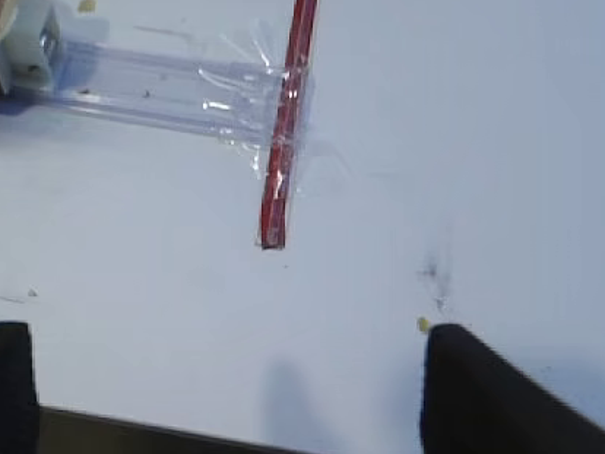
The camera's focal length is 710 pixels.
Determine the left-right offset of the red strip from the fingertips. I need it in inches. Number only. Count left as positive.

-0.8

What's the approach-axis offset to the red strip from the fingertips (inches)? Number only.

7.2

